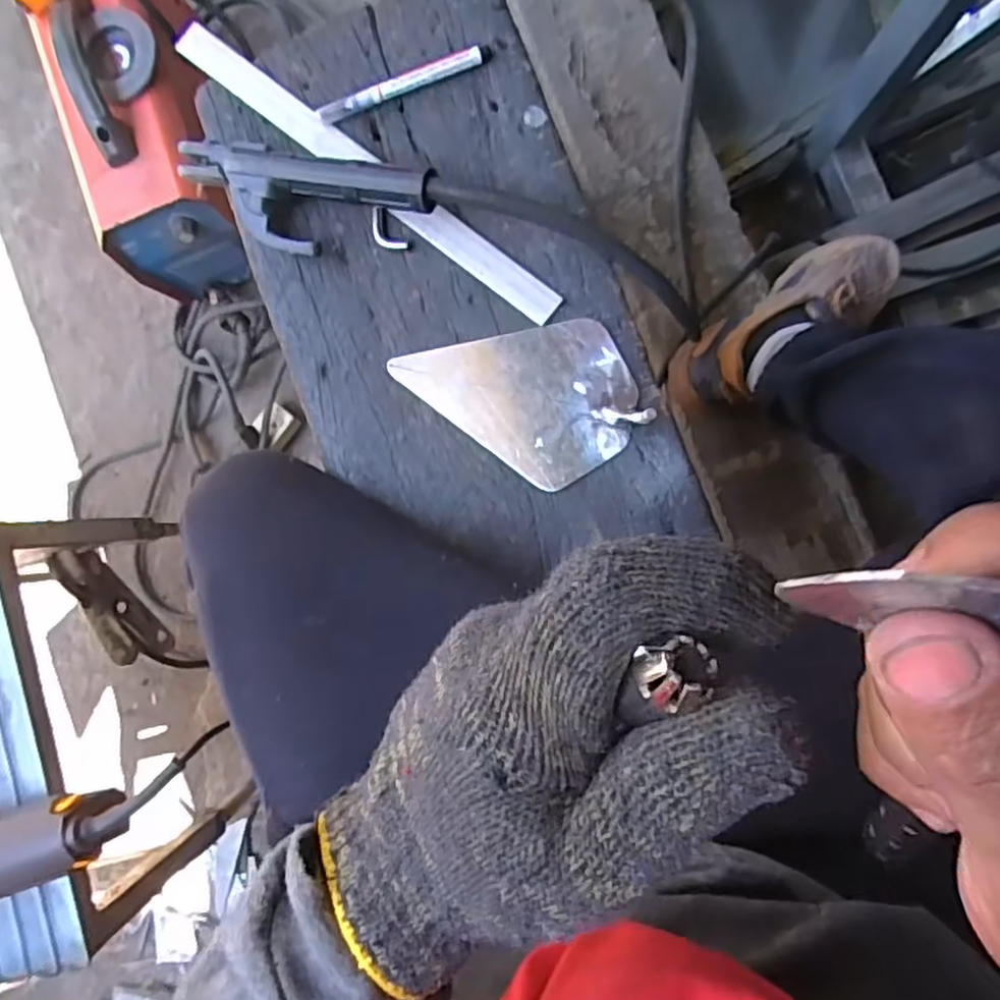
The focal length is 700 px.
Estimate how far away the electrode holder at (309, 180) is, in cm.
50.9
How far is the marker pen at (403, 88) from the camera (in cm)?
52.0
